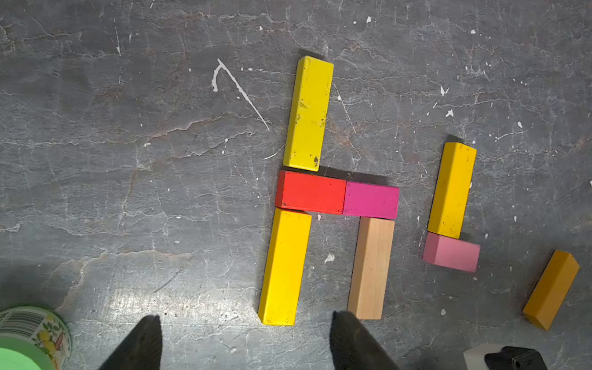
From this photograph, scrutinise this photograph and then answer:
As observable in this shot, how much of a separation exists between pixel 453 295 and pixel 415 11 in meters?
0.285

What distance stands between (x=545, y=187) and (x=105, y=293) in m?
0.498

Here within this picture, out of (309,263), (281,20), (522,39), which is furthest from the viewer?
(522,39)

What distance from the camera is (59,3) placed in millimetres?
175

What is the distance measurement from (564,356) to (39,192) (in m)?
0.620

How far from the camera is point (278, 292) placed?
0.252m

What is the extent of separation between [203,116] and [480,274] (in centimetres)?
34.9

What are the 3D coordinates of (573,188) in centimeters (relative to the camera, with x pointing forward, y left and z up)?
(44.6, -34.9, -0.2)

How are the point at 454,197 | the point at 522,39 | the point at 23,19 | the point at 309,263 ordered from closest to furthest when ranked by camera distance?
the point at 23,19 → the point at 309,263 → the point at 454,197 → the point at 522,39

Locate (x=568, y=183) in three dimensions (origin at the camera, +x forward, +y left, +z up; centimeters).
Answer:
(44.1, -33.9, 0.4)

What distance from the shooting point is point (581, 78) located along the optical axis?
0.440 meters

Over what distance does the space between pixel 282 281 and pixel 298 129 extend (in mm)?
120

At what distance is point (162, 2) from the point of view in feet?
0.674

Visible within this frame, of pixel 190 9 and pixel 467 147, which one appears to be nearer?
pixel 190 9

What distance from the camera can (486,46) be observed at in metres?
0.362

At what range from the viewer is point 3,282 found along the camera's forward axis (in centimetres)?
17.4

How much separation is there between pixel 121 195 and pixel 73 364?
120 mm

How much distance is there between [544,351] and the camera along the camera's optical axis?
0.440 m

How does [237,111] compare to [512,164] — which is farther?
[512,164]

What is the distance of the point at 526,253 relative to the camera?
0.413m

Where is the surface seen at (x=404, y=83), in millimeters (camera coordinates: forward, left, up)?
(315, -105, 96)

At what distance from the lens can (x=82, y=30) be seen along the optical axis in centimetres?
18.3

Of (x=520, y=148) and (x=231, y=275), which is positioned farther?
(x=520, y=148)
